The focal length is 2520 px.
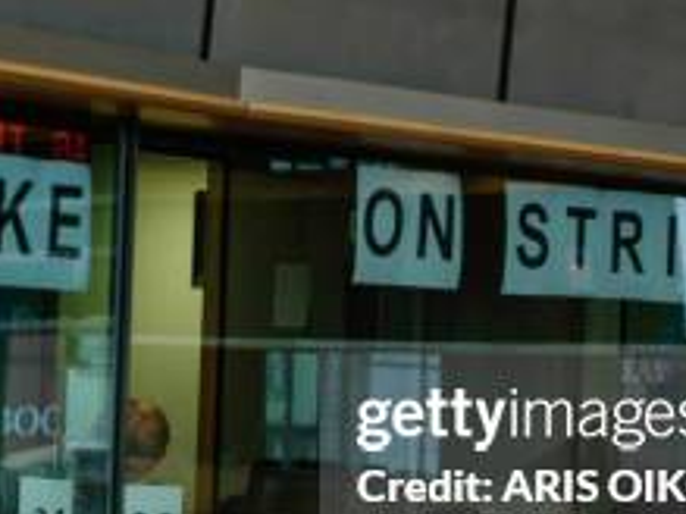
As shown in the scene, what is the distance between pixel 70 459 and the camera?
325 inches

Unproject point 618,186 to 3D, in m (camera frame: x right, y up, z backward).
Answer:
(1.07, 0.28, -9.95)

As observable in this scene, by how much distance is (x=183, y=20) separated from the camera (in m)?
8.30

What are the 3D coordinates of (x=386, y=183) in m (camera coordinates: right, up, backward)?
(0.16, 0.27, -9.19)

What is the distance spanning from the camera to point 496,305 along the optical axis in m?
9.58

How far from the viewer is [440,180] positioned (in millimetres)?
9358

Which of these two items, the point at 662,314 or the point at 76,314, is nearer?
the point at 76,314

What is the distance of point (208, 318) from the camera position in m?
8.65

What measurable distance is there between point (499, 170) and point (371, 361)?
3.07ft

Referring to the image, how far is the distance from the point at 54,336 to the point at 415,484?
1.75 meters

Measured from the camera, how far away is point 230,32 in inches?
333

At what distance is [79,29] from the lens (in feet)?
26.2

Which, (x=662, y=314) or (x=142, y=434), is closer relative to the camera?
(x=142, y=434)

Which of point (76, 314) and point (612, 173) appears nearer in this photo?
point (76, 314)

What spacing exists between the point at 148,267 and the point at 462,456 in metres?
1.68

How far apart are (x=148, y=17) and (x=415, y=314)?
1735mm

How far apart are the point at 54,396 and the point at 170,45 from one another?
1.21 meters

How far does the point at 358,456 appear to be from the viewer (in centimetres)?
913

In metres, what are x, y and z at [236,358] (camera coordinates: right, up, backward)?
(-0.37, -0.35, -8.71)

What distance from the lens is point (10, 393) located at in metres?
8.10

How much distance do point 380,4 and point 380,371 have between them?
1.33 meters
